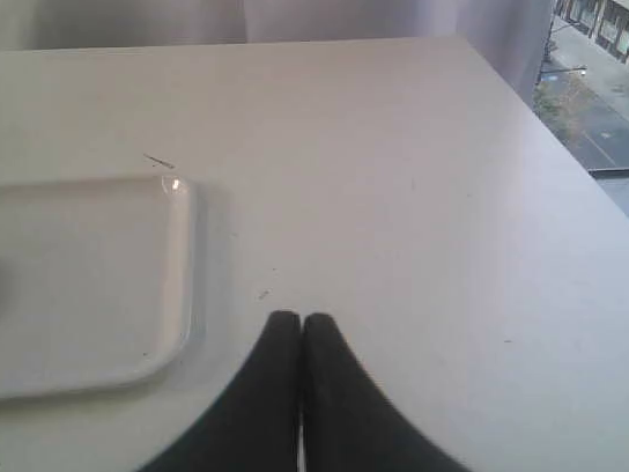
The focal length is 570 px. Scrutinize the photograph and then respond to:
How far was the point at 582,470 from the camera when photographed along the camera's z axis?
0.825 feet

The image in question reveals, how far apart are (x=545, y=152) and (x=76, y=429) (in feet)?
1.202

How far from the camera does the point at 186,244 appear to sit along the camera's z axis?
36.4 centimetres

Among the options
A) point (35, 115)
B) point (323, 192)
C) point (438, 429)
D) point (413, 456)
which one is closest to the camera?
point (413, 456)

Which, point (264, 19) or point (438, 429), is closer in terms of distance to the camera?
point (438, 429)

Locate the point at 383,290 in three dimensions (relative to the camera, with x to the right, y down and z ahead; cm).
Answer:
(4.0, 3.1, 33.3)

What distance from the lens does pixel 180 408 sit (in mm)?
276

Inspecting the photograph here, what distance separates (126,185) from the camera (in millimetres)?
412

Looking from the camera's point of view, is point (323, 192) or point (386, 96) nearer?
point (323, 192)

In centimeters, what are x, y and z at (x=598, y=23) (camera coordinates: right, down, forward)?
(100.8, -75.5, 202.5)

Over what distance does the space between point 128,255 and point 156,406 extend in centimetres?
11.4

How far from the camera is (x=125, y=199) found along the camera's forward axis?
0.401 meters

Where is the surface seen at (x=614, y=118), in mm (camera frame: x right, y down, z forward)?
(1070, -421, 2059)

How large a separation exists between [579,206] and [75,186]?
0.353 m

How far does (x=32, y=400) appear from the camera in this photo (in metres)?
0.280

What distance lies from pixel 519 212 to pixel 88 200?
297 millimetres

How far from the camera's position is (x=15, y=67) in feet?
1.896

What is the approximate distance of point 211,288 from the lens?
13.22 inches

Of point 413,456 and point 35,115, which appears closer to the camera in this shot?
point 413,456

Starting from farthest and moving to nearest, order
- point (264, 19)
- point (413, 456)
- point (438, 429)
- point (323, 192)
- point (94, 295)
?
point (264, 19)
point (323, 192)
point (94, 295)
point (438, 429)
point (413, 456)

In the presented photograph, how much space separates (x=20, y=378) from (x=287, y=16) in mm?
480

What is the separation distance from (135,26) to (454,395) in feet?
1.749

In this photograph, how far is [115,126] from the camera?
0.484m
